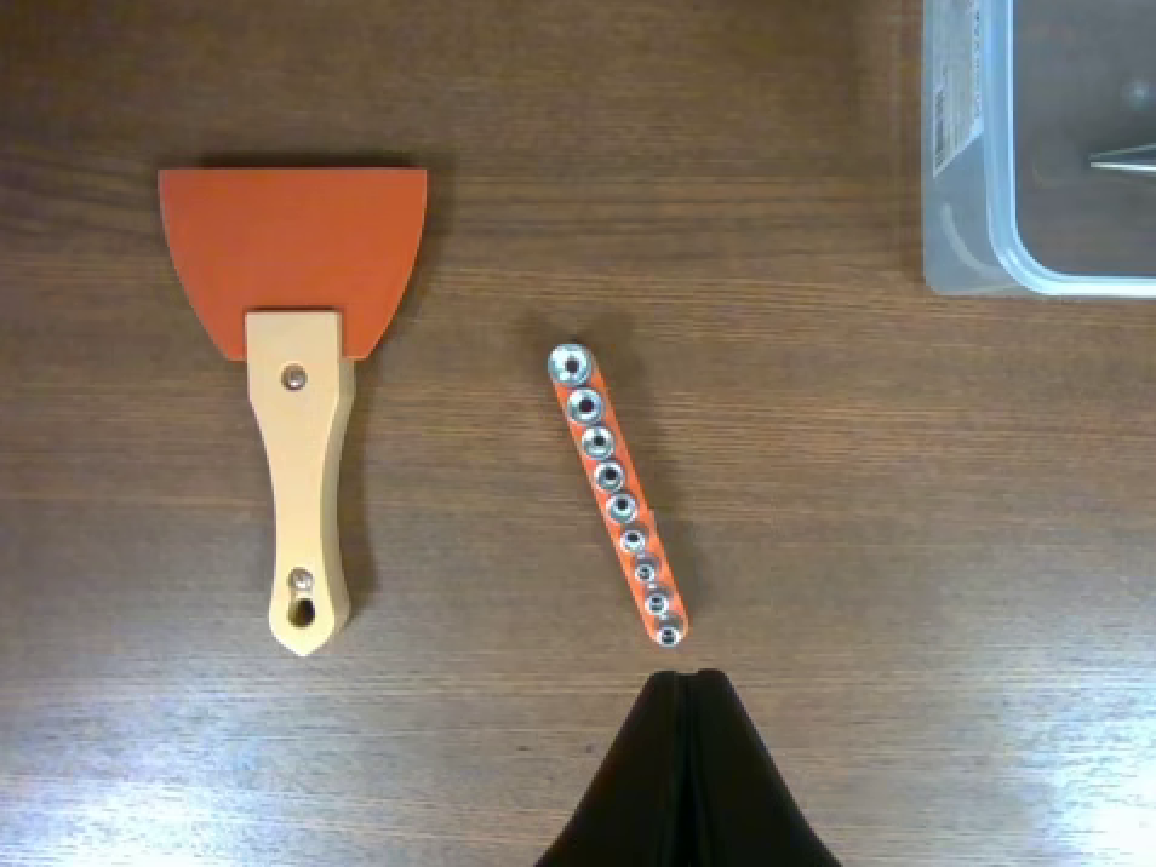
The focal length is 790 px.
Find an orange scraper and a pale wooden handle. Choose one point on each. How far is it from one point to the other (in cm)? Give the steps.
Orange scraper: pixel (292, 238), depth ≈ 28.9 cm
Pale wooden handle: pixel (296, 366), depth ≈ 29.1 cm
Difference in the image plane ≈ 4.7 cm
Depth difference = 29.1 - 28.9 = 0.2 cm
Straight-line distance = √(difference in the image plane² + depth difference²) = √(4.7² + 0.2²) = 4.7 cm
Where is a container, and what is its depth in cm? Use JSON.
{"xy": [1067, 78], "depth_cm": 30.9}
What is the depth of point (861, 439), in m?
0.313
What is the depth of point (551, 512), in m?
0.311
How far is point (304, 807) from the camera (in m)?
0.313
